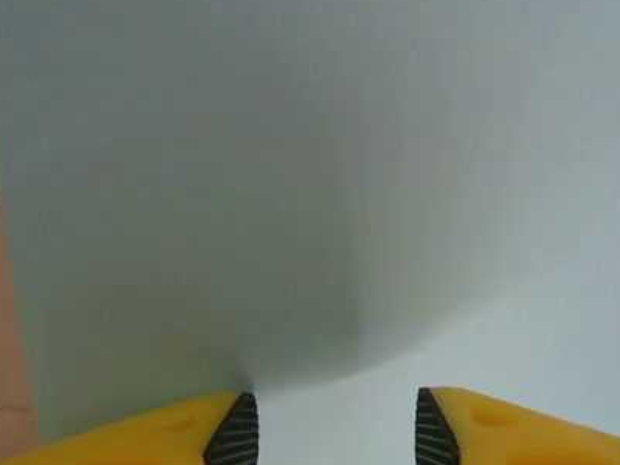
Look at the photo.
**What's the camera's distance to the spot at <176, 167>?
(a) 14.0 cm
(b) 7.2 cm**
b

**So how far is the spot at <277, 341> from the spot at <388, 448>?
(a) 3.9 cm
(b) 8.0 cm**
a

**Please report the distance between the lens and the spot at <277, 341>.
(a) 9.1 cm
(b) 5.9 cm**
a

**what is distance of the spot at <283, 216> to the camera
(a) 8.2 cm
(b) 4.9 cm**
a

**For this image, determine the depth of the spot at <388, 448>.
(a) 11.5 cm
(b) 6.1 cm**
a

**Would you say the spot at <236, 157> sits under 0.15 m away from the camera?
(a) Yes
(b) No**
a

